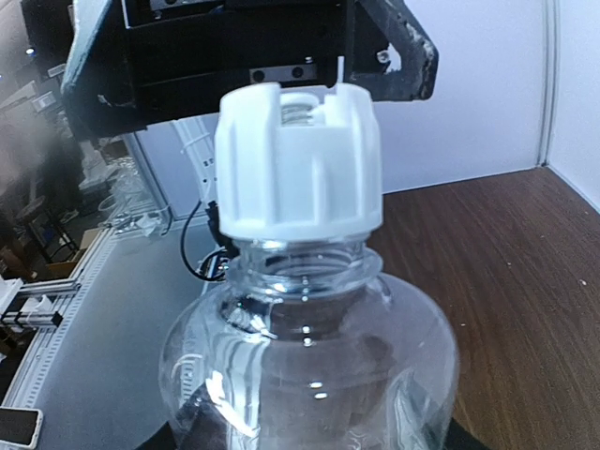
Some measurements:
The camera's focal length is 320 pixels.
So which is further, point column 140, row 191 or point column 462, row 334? point column 140, row 191
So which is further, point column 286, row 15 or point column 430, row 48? point column 286, row 15
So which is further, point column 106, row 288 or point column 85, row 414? point column 106, row 288
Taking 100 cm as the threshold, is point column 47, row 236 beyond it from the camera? yes
